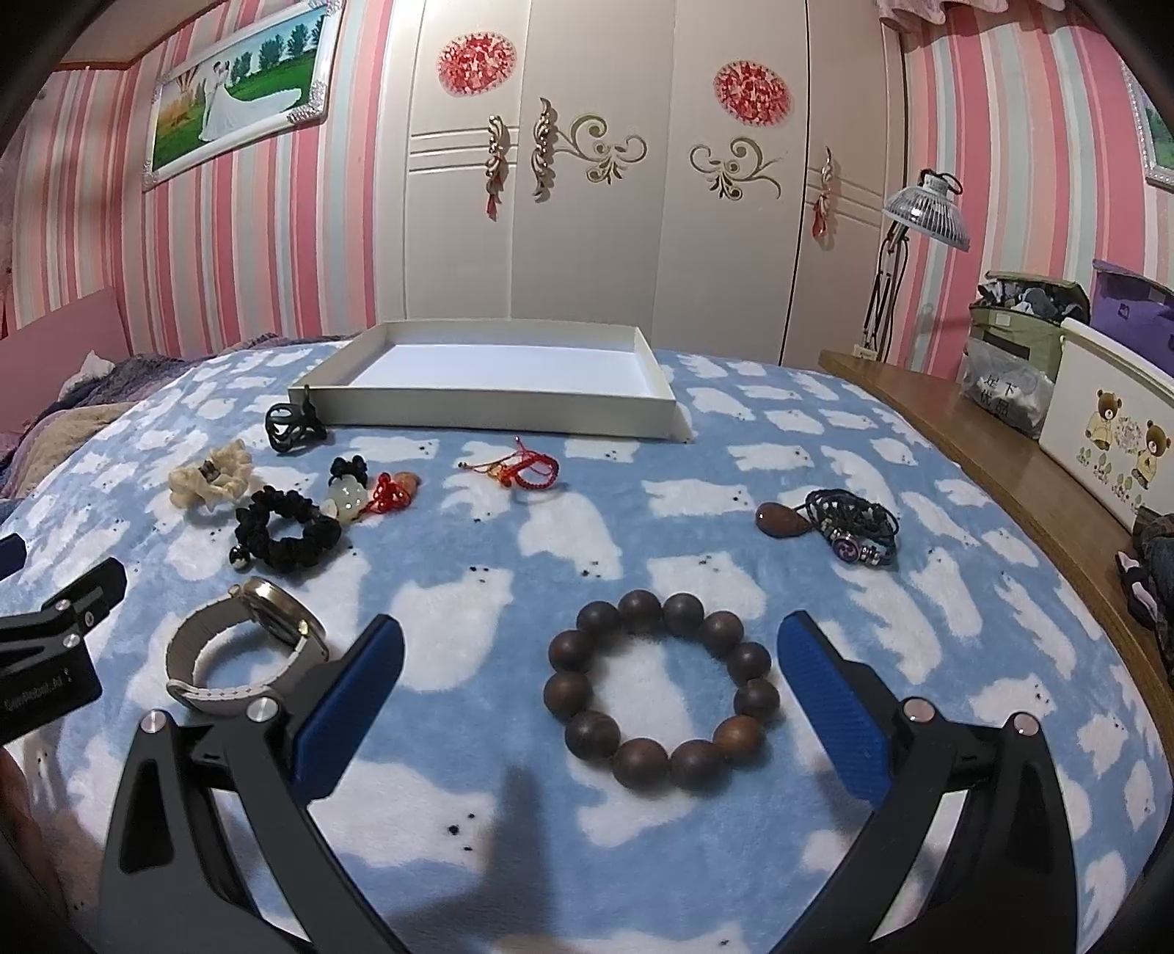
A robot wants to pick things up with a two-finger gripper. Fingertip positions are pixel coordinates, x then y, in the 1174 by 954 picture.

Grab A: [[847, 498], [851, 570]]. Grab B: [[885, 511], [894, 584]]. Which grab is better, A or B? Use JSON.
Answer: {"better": "A", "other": "slips"}

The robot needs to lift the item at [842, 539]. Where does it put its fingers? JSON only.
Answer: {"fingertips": [[800, 495], [900, 566]]}

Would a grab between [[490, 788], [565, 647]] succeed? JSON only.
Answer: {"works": false, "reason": "blocked"}

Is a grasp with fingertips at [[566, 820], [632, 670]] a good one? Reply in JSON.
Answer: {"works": true}

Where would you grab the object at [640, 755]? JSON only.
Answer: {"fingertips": [[622, 814], [652, 718]]}

